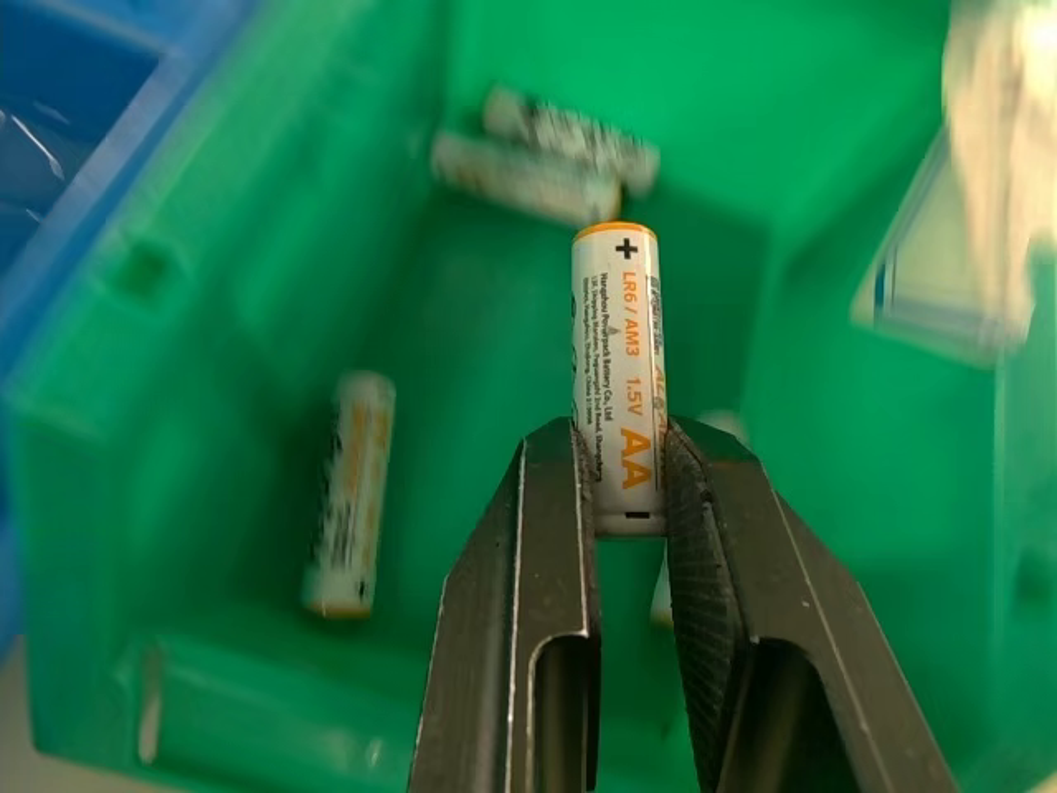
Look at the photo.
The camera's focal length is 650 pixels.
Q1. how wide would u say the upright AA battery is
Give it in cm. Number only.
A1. 1.3

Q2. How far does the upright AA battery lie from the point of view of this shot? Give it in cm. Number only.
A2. 9.4

